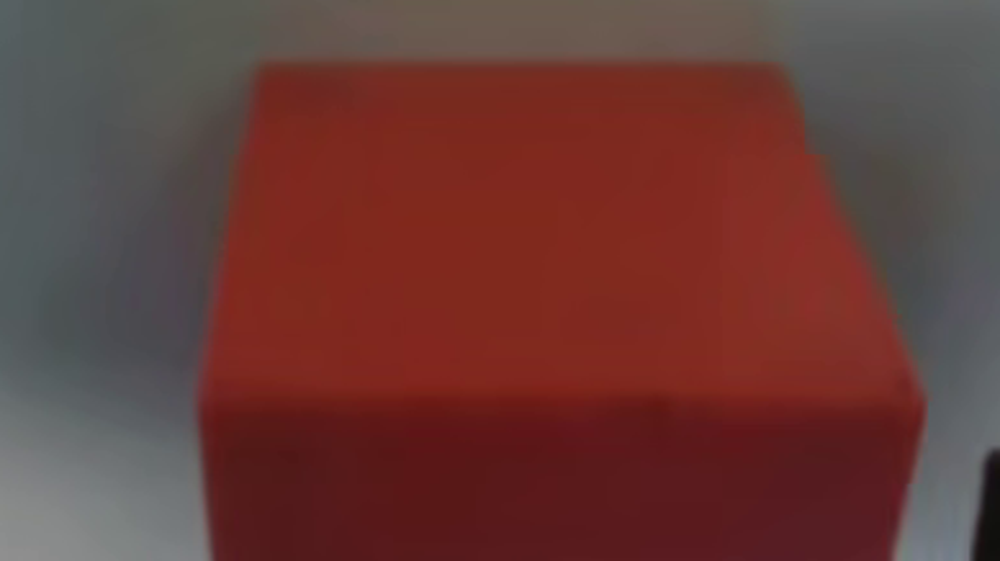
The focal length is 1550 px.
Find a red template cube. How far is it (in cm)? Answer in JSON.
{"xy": [561, 407], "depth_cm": 9.7}
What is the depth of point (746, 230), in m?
0.112
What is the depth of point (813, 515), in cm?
10.0
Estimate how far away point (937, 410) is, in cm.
14.9
